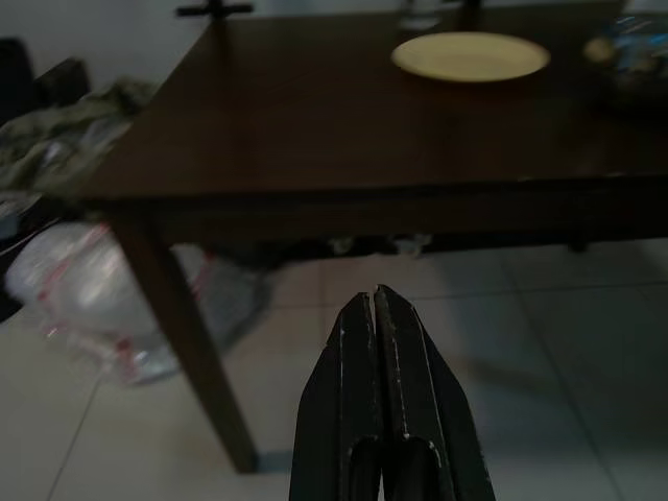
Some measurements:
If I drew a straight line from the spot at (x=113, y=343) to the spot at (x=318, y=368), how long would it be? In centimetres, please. The segment joining the spot at (x=113, y=343) and the spot at (x=318, y=368) has a length of 104.4 cm.
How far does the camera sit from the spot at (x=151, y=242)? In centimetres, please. The distance from the camera to the spot at (x=151, y=242) is 41.4 cm.
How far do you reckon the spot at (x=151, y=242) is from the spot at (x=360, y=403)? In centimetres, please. Going straight from the spot at (x=151, y=242) to the spot at (x=360, y=403) covers 39.0 cm.
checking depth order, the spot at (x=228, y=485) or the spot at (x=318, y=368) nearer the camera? Out of the spot at (x=228, y=485) and the spot at (x=318, y=368), closest to the camera is the spot at (x=318, y=368).
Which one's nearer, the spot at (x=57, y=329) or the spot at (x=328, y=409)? When the spot at (x=57, y=329) and the spot at (x=328, y=409) are compared by distance to the camera, the closer is the spot at (x=328, y=409).
